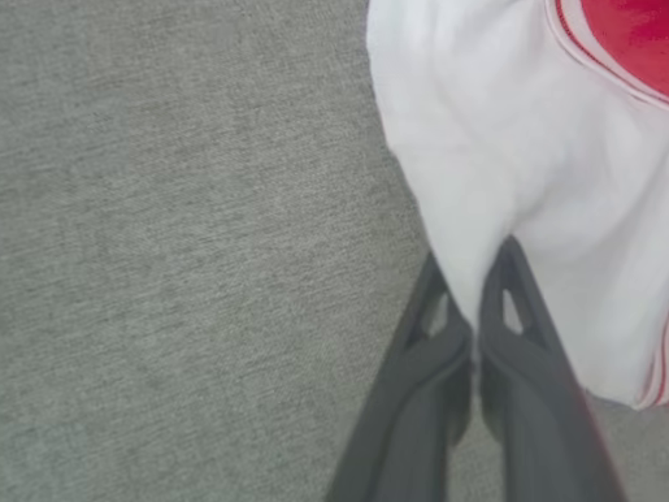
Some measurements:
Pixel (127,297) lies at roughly 19.7 centimetres from the camera.
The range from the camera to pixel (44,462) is 19.0 centimetres.
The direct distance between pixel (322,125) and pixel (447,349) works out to 13.5 centimetres.
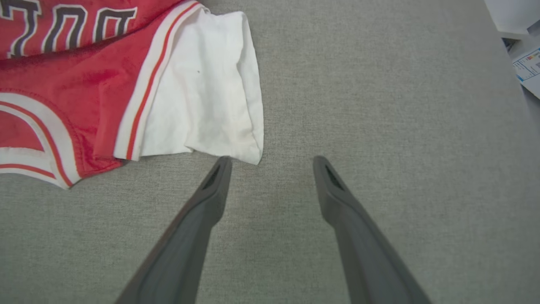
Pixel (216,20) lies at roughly 18.6 centimetres from the camera.
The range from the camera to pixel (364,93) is 18.8 centimetres.
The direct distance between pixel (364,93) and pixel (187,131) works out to 16.0 centimetres.
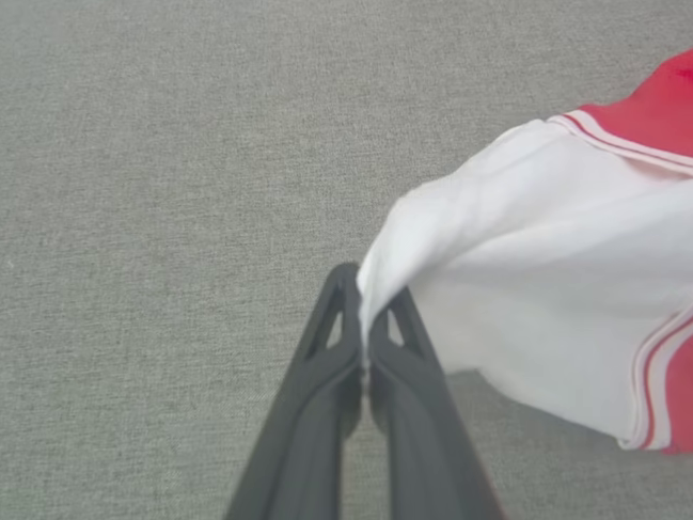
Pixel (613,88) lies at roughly 26.5 centimetres from the camera.
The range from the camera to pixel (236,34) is 31.9 centimetres.
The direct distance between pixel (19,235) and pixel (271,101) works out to 13.8 centimetres.
